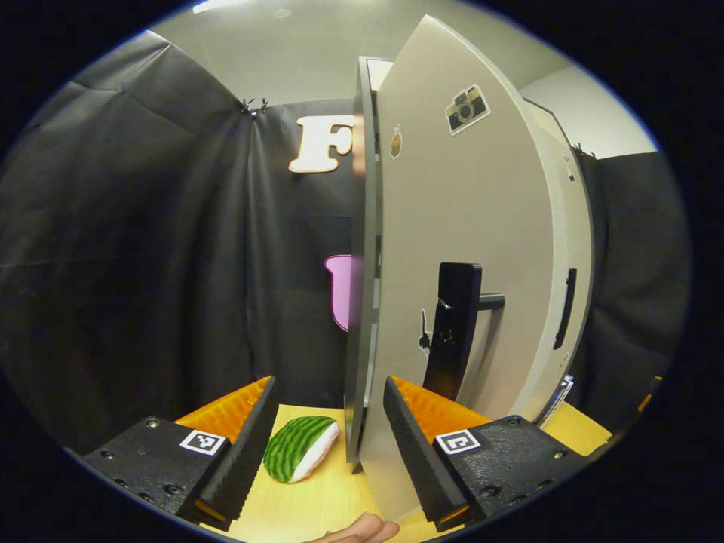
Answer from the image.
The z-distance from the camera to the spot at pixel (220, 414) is 0.08 m.
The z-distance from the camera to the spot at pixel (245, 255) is 0.76 m.
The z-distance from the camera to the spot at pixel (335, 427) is 0.51 m.
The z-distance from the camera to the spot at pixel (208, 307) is 0.59 m.
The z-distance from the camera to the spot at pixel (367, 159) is 0.30 m.
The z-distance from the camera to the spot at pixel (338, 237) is 0.77 m.
